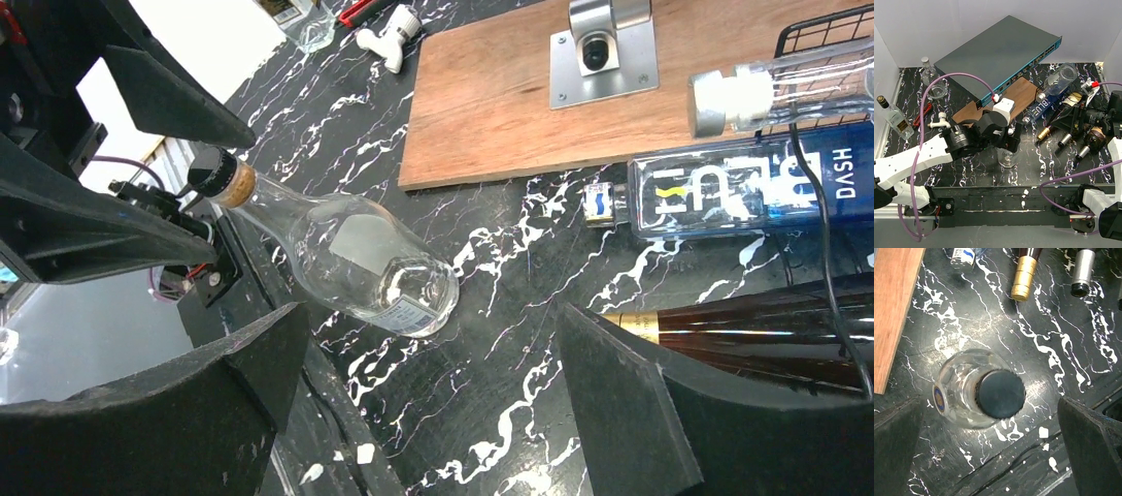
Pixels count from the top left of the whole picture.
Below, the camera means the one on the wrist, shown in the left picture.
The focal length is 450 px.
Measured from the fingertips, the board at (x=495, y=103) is 387 millimeters away.
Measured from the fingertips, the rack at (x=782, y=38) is 252 millimeters away.
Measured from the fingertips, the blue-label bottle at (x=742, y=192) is 246 millimeters away.
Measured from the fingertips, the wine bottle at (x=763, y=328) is 234 millimeters away.
